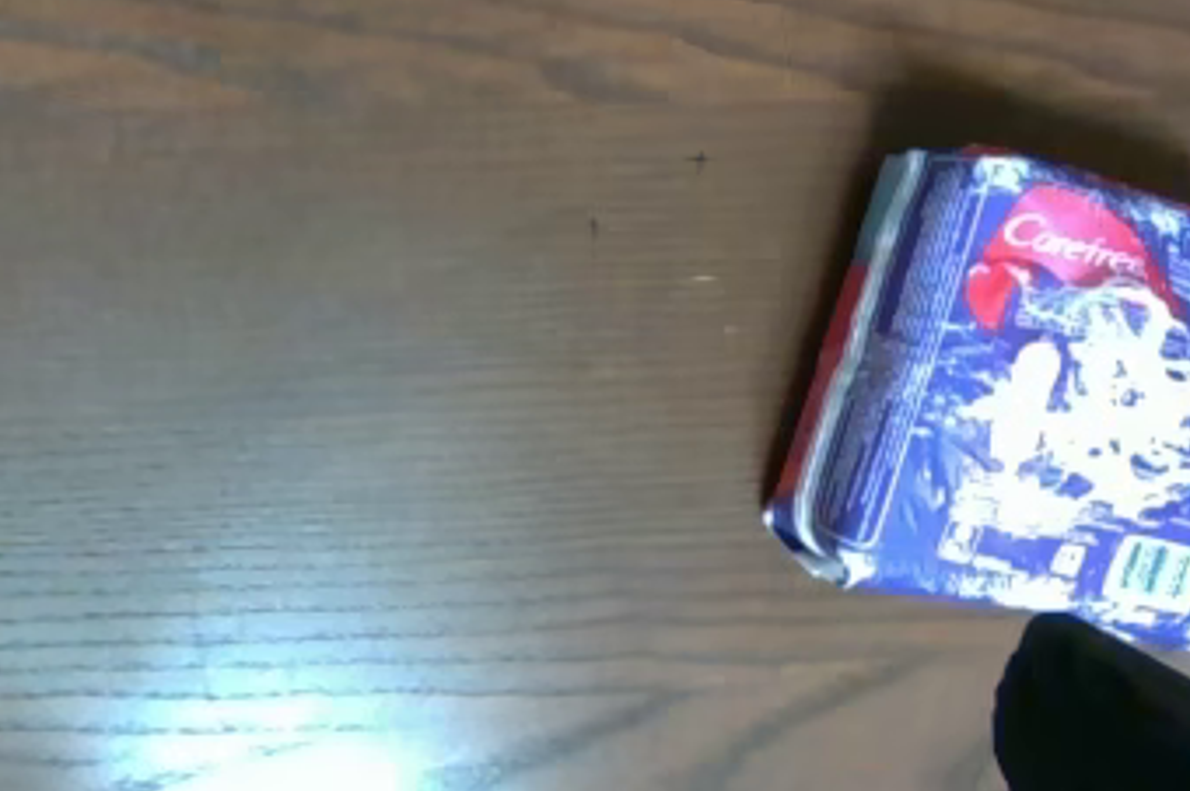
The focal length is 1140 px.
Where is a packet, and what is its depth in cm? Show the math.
Location: (1048, 421)
Edges: (979, 600), (1117, 188)
Size in the image = sqrt((1117 - 979)**2 + (600 - 188)**2) = 434 px
Actual size ~ 11.6 cm
Distance = focal length * actual size / size in the image = 1140 * 11.6 / 434 = 30.5 cm
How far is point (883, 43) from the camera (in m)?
0.344
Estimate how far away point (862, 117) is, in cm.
34.4
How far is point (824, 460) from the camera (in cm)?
31.6
